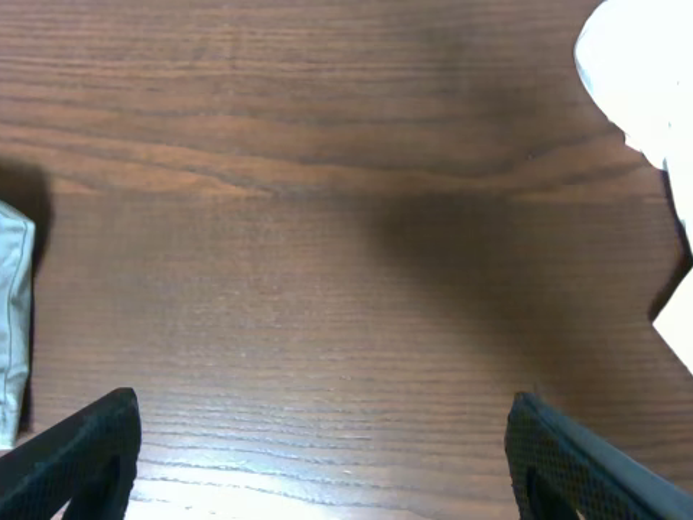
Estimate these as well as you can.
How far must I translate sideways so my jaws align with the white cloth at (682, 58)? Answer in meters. 0.203 right
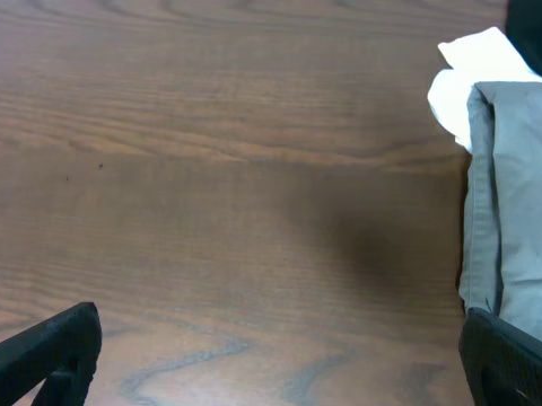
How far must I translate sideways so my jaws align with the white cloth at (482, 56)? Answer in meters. 0.230 right
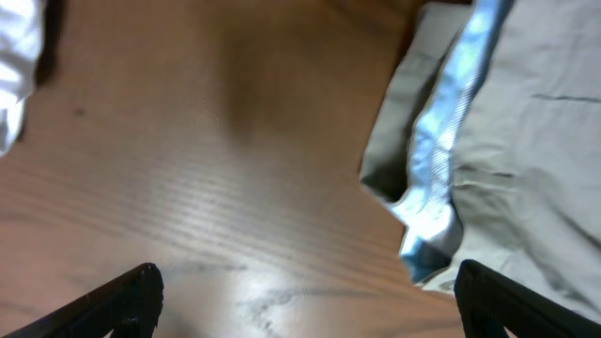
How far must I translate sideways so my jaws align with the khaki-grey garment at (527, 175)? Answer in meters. 0.177 right
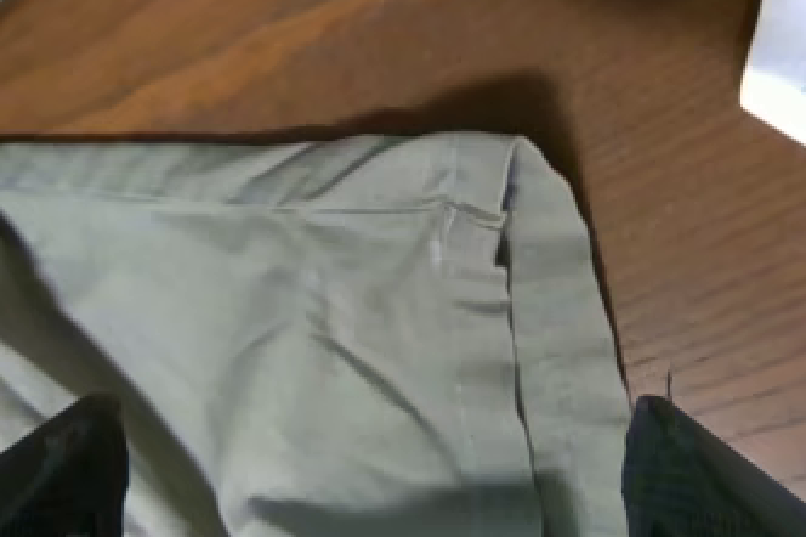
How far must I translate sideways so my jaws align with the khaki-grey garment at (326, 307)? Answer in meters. 0.017 left
